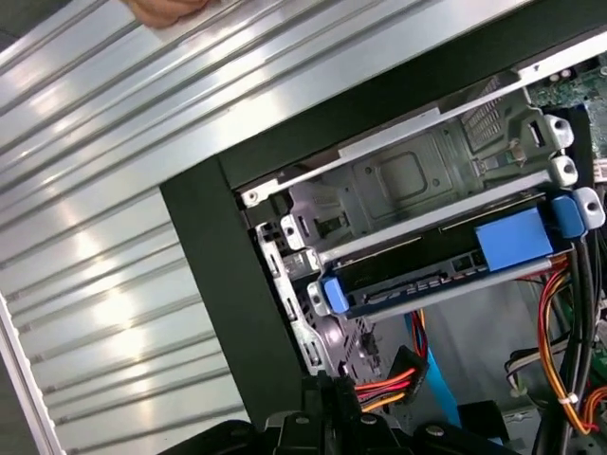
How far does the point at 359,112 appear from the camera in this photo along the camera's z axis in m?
0.155

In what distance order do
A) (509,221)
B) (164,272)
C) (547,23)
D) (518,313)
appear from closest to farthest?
1. (547,23)
2. (509,221)
3. (518,313)
4. (164,272)

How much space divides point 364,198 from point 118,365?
0.324 meters

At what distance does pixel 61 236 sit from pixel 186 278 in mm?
162

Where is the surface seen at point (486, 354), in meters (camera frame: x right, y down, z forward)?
(0.156, 0.105, 0.318)

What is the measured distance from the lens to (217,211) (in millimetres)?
177

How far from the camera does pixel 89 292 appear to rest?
0.415 m

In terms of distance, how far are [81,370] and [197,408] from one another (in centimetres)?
15.1

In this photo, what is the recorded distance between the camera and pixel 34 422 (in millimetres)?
447

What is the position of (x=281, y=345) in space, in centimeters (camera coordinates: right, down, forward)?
(-1.1, 5.3, 17.6)

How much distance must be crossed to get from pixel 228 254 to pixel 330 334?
0.079 m

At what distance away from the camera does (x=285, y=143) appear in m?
0.165

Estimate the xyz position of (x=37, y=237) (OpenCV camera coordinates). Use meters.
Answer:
(-0.306, 0.007, 0.427)

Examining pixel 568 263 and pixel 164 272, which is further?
pixel 164 272

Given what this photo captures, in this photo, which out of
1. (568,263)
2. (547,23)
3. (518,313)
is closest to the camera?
(547,23)

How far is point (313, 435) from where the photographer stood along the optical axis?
9.6cm

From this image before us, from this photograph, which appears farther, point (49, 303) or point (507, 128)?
point (49, 303)

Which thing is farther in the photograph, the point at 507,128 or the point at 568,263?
the point at 568,263

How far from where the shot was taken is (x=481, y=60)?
14.2cm

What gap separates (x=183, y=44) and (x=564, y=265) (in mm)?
367

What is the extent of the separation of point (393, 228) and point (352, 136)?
0.159 feet

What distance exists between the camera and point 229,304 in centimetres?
18.0

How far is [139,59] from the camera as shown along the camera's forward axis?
371 millimetres
